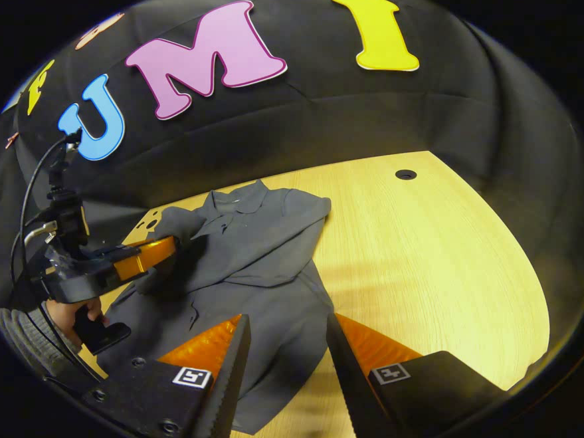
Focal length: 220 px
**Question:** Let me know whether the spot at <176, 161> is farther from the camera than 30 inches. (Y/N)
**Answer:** N

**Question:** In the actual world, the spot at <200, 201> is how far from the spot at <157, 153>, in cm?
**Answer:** Straight line: 24.3 centimeters.

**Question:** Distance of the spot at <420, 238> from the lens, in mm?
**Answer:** Depth: 310 millimeters.

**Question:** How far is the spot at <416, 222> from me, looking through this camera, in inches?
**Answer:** 13.4 inches from the camera.

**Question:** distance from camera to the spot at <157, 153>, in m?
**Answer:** Roughly 0.545 meters from the viewpoint.

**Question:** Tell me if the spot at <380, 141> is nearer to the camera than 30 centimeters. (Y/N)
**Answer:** N

